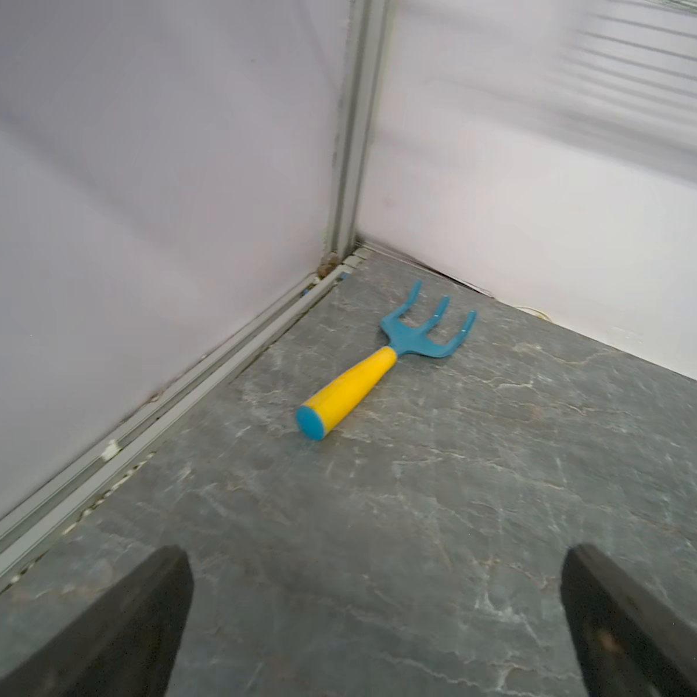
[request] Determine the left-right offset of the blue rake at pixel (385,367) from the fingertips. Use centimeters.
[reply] 1.4 cm right
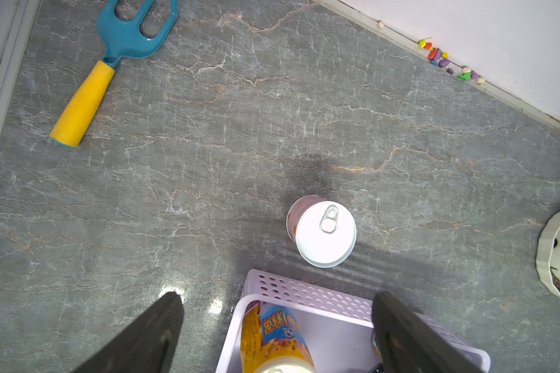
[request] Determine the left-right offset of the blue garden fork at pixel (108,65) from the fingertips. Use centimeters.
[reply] 20.0 cm left
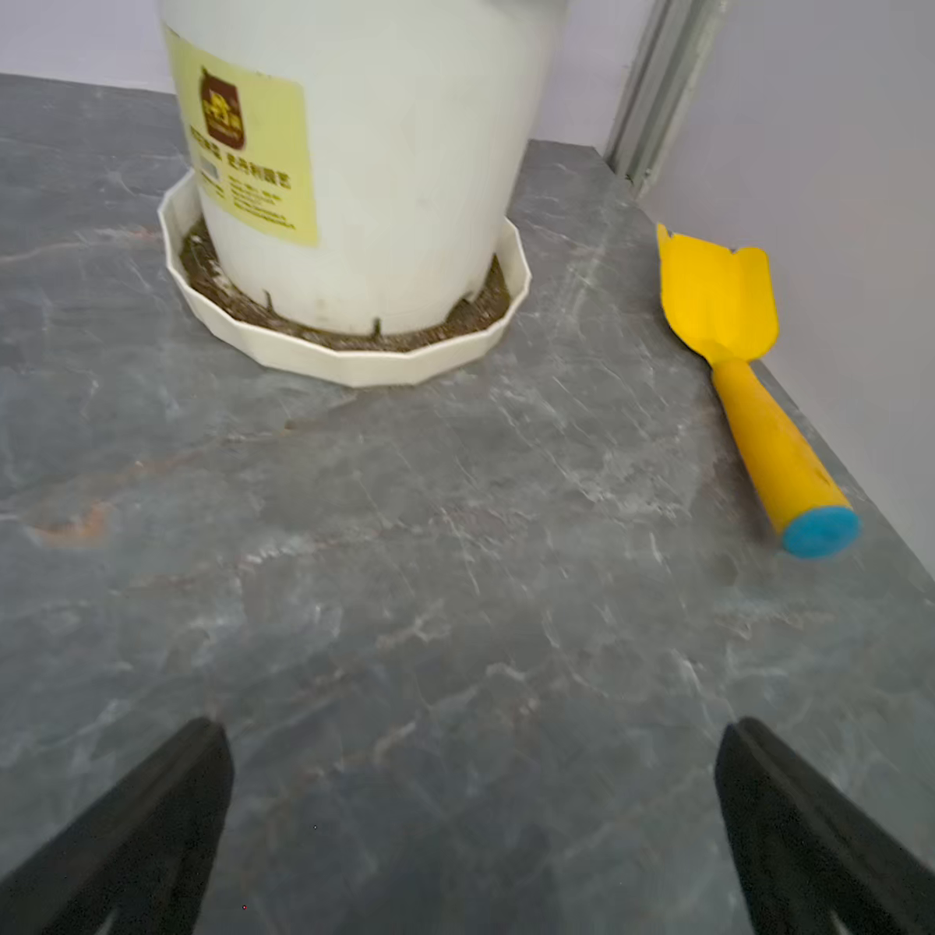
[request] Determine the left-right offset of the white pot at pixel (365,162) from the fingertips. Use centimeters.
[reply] 3.5 cm left
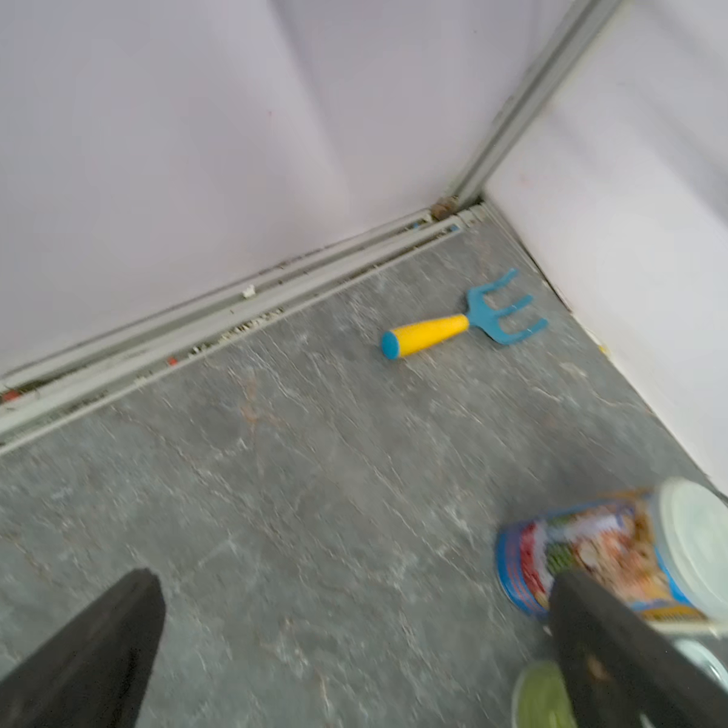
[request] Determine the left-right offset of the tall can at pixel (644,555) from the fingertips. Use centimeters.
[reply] 16.5 cm right
